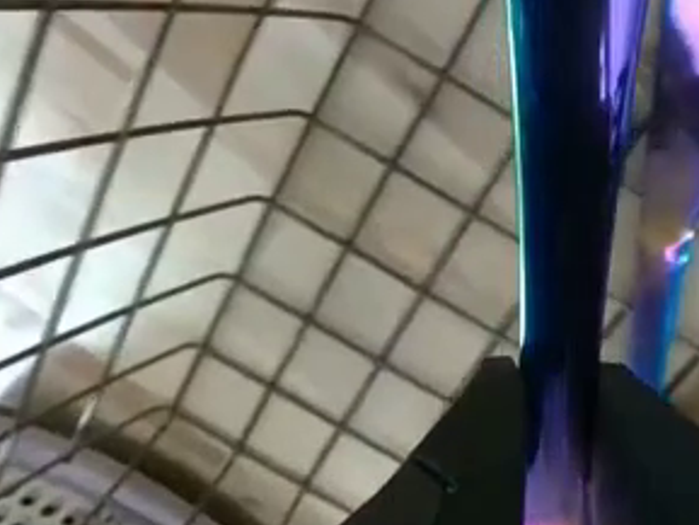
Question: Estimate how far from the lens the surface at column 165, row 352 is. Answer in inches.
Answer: 10.7 in

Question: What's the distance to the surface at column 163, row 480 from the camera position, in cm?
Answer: 28.9 cm

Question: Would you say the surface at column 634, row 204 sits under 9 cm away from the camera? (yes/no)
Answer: no

